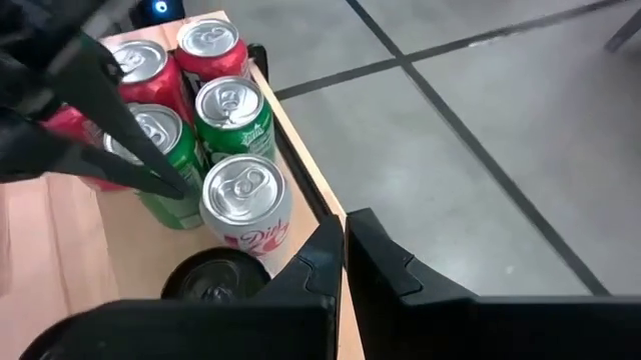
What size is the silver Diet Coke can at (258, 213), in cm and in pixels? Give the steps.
Physical size ≈ 7.1 cm
Opposite edges: (213, 168), (284, 239)
Size in the image = √((284 - 213)² + (239 - 168)²) = 100 px
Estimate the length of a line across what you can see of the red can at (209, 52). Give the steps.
Physical size ≈ 6.1 cm
Opposite edges: (178, 62), (243, 42)
Size in the image = √((243 - 178)² + (62 - 42)²) = 68 px
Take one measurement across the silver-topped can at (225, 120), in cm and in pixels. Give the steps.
Physical size ≈ 5.9 cm
Opposite edges: (195, 122), (271, 117)
Size in the image = √((271 - 195)² + (122 - 117)²) = 76 px
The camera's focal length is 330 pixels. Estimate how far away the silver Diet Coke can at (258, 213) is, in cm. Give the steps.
Distance from the camera = focal length · physical size / size in the image = 330 · 7.1 / 100 = 23.4 cm
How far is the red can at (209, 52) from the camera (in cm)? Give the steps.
Distance from the camera = focal length · physical size / size in the image = 330 · 6.1 / 68 = 29.6 cm
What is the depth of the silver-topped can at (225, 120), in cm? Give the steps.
Distance from the camera = focal length · physical size / size in the image = 330 · 5.9 / 76 = 25.6 cm
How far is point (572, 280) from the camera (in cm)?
132.8
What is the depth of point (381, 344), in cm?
7.0
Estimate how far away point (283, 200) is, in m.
0.218
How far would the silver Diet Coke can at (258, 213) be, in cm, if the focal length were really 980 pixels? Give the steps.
Distance from the camera = focal length · physical size / size in the image = 980 · 7.1 / 100 = 69.6 cm
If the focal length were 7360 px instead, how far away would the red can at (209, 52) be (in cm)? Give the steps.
Distance from the camera = focal length · physical size / size in the image = 7360 · 6.1 / 68 = 660.2 cm
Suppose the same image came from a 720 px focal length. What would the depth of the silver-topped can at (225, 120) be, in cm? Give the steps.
Distance from the camera = focal length · physical size / size in the image = 720 · 5.9 / 76 = 55.9 cm
